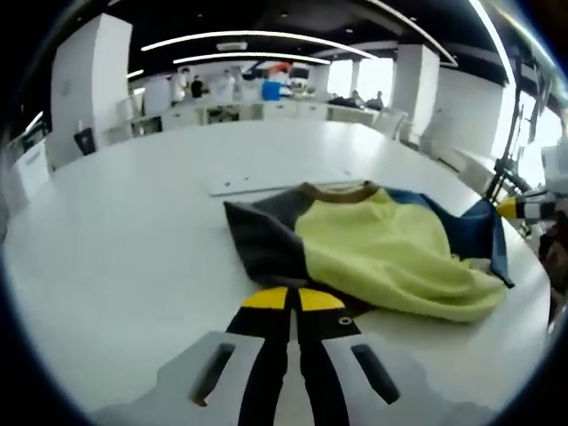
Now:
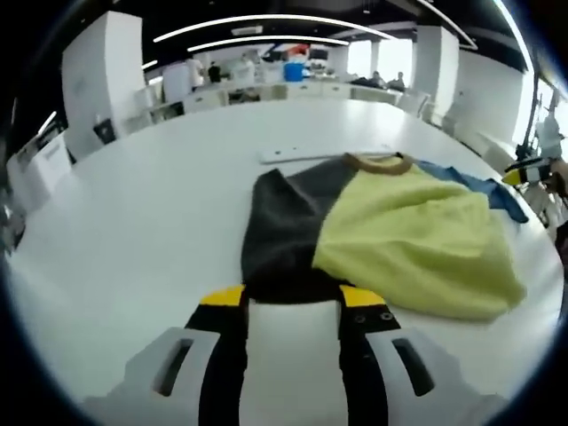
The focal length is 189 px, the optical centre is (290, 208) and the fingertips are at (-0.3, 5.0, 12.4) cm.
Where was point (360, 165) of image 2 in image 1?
[317, 195]
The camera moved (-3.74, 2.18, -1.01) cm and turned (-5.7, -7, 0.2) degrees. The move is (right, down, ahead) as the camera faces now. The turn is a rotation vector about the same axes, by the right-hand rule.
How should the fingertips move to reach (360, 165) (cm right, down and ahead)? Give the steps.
Match in image 1: (317, 195)
Lens distortion: too large to triangulate
Depth ≈ 26.8 cm
Right of the camera ≈ 10.6 cm
Down from the camera ≈ -6.5 cm
From the fingertips = (right, down, depth) - fingertips = (10.6, -6.5, 26.8) - (-0.3, 5.0, 12.4) = (10.9, -11.5, 14.4) cm
Would the fingertips close on that exact spot? no
